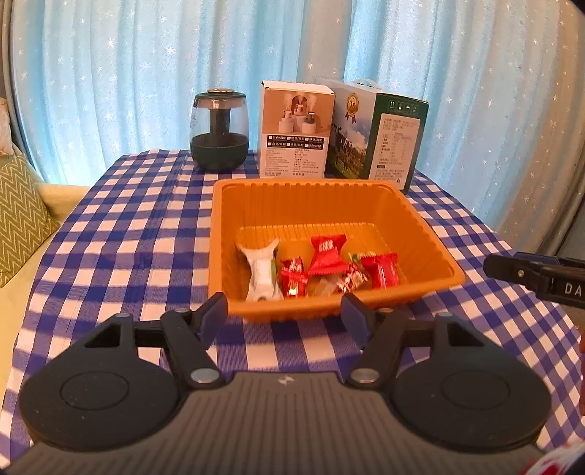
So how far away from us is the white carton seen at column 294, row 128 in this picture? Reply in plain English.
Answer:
The estimated depth of the white carton seen at column 294, row 128 from the camera is 49.1 centimetres.
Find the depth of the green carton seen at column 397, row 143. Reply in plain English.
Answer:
In this image, the depth of the green carton seen at column 397, row 143 is roughly 45.8 centimetres.
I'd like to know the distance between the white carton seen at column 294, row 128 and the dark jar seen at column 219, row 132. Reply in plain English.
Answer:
The 3D distance between the white carton seen at column 294, row 128 and the dark jar seen at column 219, row 132 comes to 15.3 centimetres.
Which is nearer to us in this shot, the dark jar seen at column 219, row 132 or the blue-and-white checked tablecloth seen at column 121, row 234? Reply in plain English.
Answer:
Between the dark jar seen at column 219, row 132 and the blue-and-white checked tablecloth seen at column 121, row 234, the one closer to the camera is the blue-and-white checked tablecloth.
